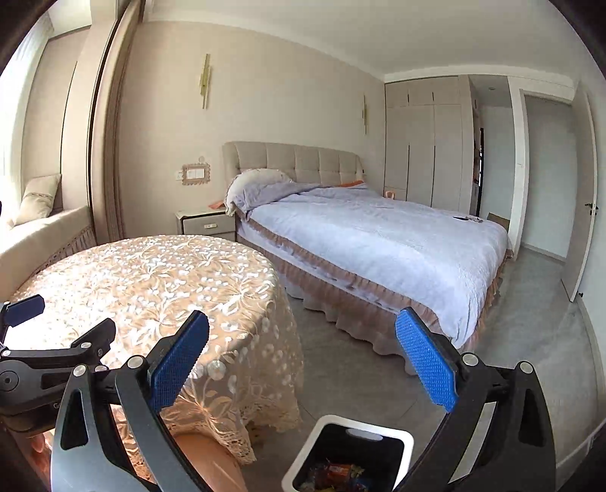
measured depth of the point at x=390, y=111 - 10 ft
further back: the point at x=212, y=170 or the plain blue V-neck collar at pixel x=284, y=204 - not in this picture
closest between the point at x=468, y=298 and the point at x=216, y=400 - the point at x=216, y=400
